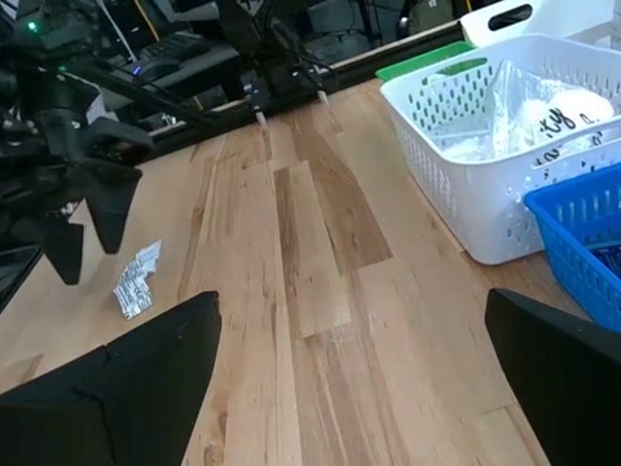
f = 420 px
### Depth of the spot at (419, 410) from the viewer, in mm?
About 217mm.

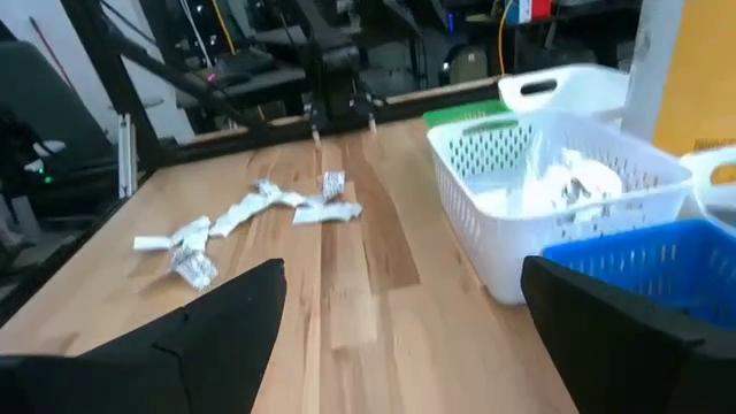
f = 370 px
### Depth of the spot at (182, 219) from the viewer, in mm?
About 503mm.

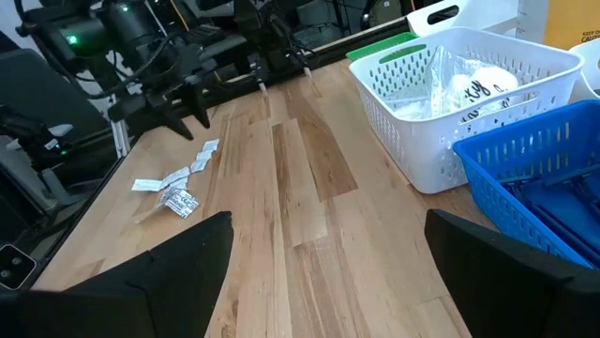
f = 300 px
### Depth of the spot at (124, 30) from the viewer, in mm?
About 405mm.

